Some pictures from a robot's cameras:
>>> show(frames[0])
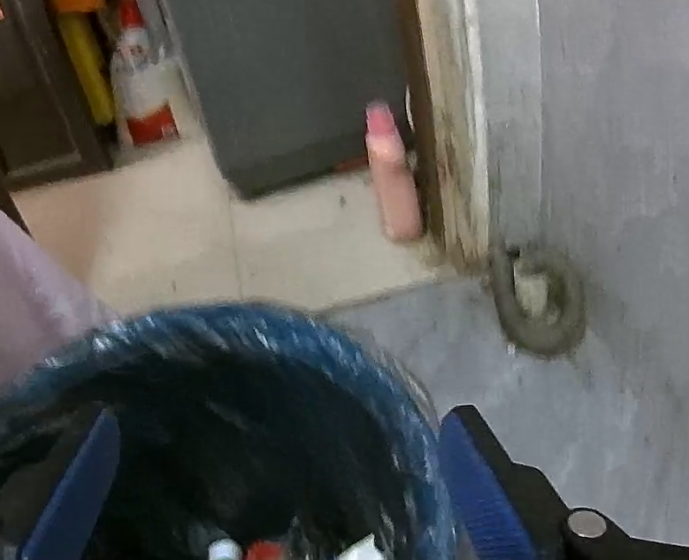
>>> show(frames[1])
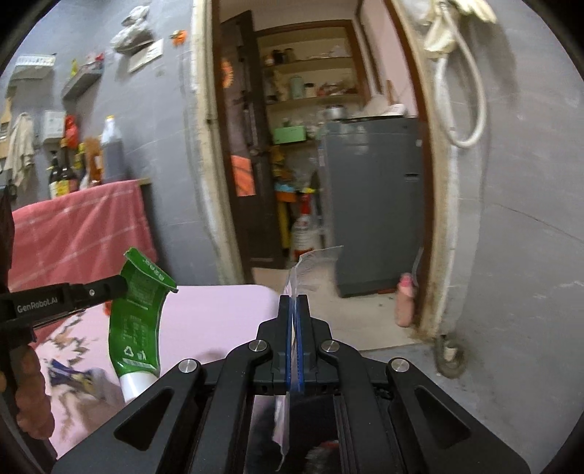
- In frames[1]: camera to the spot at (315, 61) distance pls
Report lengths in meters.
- 1.431 m
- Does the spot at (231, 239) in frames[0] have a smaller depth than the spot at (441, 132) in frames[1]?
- No
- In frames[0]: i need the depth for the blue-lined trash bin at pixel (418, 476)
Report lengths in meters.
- 0.213 m
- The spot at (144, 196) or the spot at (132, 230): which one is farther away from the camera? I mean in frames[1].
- The spot at (144, 196)
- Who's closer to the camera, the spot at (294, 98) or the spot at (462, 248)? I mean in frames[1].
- The spot at (462, 248)
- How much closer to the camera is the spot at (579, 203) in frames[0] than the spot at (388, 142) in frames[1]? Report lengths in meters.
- 0.175 m
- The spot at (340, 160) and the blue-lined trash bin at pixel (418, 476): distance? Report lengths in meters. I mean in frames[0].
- 0.965 m
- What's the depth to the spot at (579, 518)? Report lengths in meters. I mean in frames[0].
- 0.076 m
